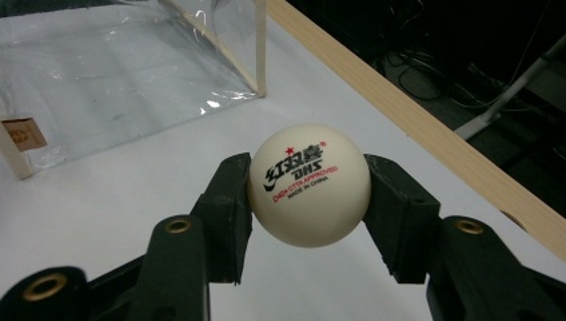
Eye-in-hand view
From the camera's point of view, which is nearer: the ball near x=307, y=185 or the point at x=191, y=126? The ball near x=307, y=185 is closer.
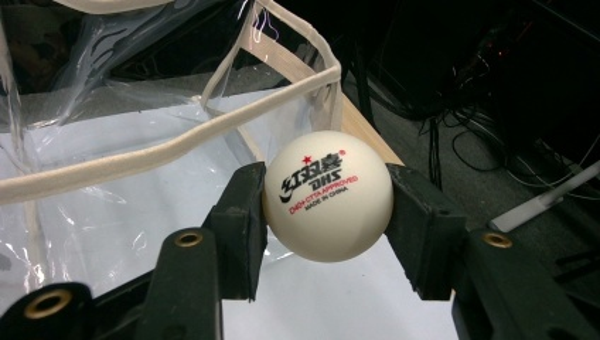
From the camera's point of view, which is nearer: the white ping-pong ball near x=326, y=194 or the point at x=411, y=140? The white ping-pong ball near x=326, y=194 is closer.
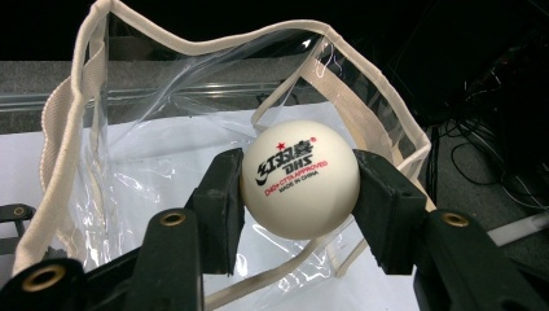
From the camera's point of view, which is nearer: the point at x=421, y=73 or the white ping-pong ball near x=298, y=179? The white ping-pong ball near x=298, y=179 is closer.
